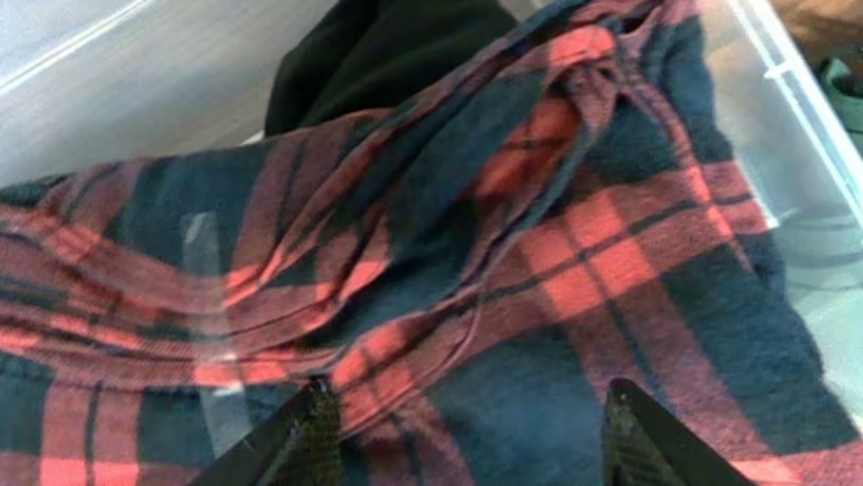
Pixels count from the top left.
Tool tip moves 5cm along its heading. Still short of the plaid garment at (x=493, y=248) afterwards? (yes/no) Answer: Yes.
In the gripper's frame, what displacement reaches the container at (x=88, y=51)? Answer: You'd move 12.9cm to the left, 3.4cm up and 13.2cm forward.
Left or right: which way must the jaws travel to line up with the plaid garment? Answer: Easy: right.
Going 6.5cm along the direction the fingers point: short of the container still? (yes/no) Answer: Yes.
